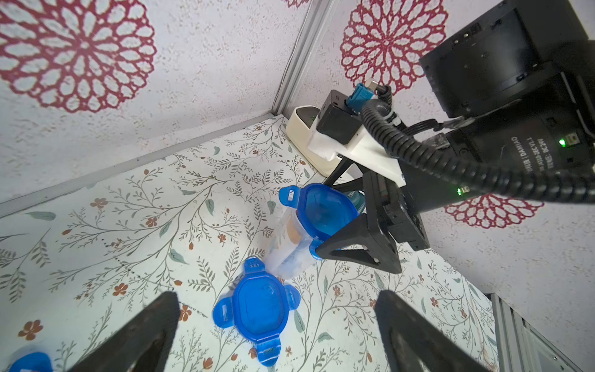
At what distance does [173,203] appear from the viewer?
34.8 cm

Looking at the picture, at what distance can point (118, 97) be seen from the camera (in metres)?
0.309

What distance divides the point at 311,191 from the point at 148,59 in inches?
11.70

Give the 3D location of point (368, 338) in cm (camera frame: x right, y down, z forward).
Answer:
(14.0, 23.6, 33.9)

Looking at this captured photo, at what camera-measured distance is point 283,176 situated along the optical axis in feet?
1.580

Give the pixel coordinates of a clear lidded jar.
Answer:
(290, 245)

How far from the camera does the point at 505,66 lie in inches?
5.04

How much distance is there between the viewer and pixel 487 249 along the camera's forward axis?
1.684 ft

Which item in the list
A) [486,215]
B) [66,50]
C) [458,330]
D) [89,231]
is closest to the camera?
[66,50]

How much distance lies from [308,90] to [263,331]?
1.896 ft

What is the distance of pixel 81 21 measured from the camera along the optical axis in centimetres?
23.0

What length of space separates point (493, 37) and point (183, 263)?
374 millimetres

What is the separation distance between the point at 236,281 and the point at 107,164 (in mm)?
289

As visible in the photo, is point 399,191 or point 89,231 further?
point 89,231

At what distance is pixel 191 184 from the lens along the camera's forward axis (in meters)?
0.382

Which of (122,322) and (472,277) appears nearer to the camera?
(122,322)

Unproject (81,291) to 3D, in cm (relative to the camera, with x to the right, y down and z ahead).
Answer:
(-23.6, 11.8, 24.4)

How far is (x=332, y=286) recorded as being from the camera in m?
0.372
